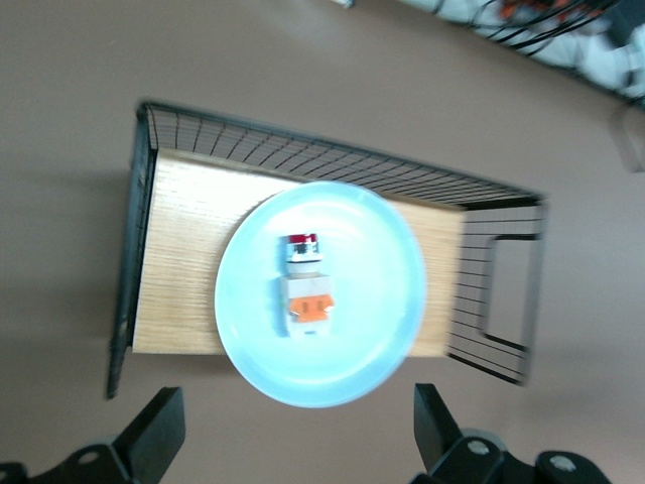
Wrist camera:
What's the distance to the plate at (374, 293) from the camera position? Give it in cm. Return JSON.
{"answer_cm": 36.2}
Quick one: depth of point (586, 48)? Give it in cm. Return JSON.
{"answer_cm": 65.0}
